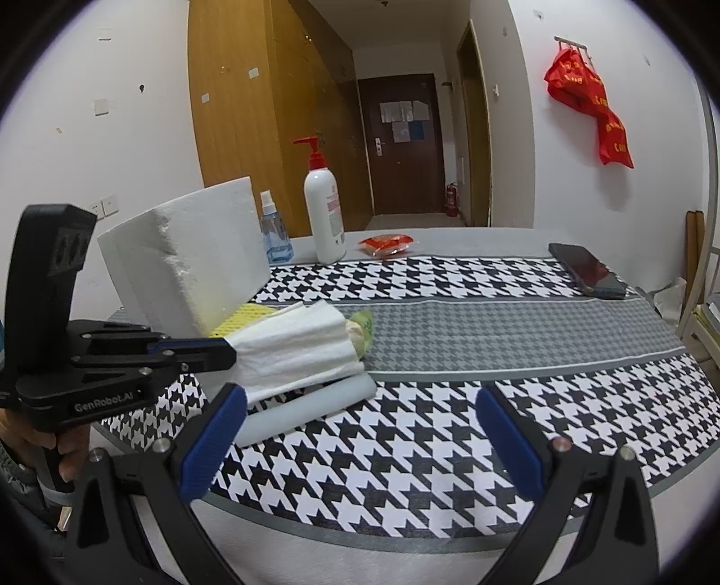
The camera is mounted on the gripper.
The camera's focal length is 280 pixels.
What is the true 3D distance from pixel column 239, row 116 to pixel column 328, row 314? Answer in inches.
62.2 inches.
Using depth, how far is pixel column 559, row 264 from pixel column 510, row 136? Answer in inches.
53.3 inches.
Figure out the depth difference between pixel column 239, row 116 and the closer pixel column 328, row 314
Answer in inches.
38.1 inches.
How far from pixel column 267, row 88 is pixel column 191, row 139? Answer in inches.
22.8 inches.
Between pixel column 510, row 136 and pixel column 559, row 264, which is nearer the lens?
Pixel column 559, row 264.
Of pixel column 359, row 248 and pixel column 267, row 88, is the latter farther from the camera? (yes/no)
Yes.
